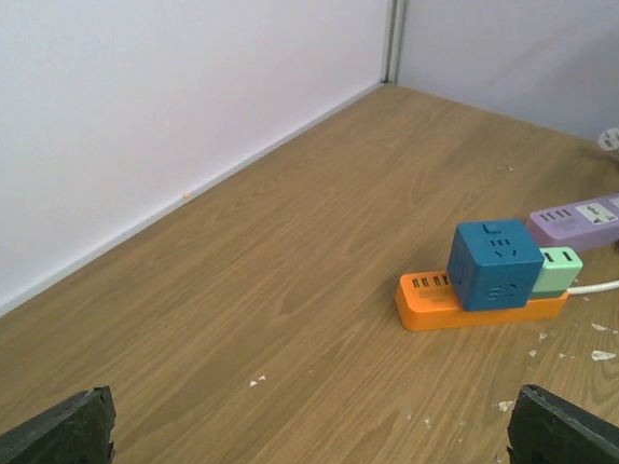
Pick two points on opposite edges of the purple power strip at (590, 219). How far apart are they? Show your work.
True size ~ 5.5 cm
Edge pixels: (586, 201), (596, 246)
Size in the image = sqrt((596 - 586)**2 + (246 - 201)**2) = 46 px
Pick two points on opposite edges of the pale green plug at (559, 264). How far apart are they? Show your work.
True size ~ 4.7 cm
Edge pixels: (553, 297), (563, 247)
Size in the image = sqrt((563 - 553)**2 + (297 - 247)**2) = 51 px
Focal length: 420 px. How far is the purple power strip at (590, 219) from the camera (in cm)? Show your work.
Distance from the camera = focal length * true size / size in the image = 420 * 5.5 / 46 = 50.2 cm
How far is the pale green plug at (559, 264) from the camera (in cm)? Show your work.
Distance from the camera = focal length * true size / size in the image = 420 * 4.7 / 51 = 38.7 cm
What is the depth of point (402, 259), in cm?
48.5
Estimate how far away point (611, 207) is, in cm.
49.3
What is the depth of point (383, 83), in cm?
87.0
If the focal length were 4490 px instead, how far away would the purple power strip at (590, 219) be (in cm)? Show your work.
Distance from the camera = focal length * true size / size in the image = 4490 * 5.5 / 46 = 536.8 cm
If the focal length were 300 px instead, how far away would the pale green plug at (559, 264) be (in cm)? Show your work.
Distance from the camera = focal length * true size / size in the image = 300 * 4.7 / 51 = 27.6 cm
